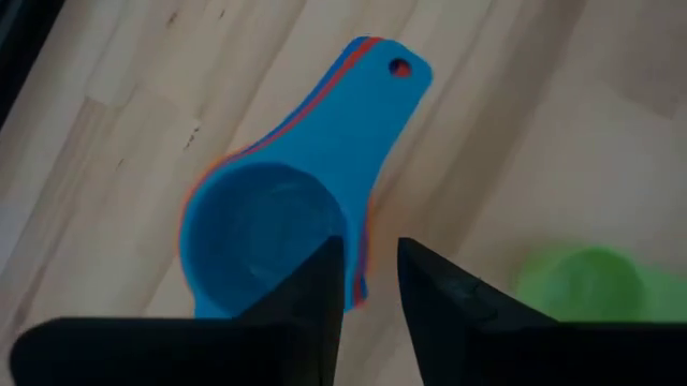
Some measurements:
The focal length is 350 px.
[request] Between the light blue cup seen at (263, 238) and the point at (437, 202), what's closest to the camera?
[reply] The light blue cup seen at (263, 238).
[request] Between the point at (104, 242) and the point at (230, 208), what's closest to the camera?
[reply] The point at (230, 208).
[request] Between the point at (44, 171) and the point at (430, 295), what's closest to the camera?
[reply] The point at (430, 295).
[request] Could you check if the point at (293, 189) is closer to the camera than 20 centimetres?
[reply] Yep.
